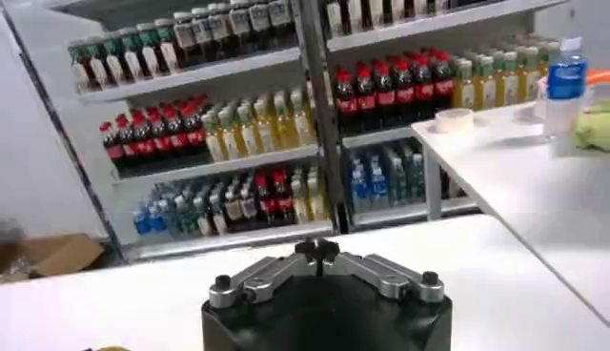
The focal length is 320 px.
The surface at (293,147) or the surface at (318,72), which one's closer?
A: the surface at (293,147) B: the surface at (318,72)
B: the surface at (318,72)
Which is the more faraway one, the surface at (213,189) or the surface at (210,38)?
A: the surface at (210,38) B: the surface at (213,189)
B: the surface at (213,189)
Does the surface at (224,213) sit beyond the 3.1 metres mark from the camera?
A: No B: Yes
A: No
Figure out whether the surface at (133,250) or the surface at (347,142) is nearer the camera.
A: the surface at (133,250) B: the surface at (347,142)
B: the surface at (347,142)
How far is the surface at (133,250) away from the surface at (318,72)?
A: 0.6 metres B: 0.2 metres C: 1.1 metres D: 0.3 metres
C: 1.1 metres
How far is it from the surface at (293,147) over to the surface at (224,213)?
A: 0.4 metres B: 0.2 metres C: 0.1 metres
A: 0.4 metres
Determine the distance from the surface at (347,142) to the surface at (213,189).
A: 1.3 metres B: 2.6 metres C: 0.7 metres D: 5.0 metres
C: 0.7 metres
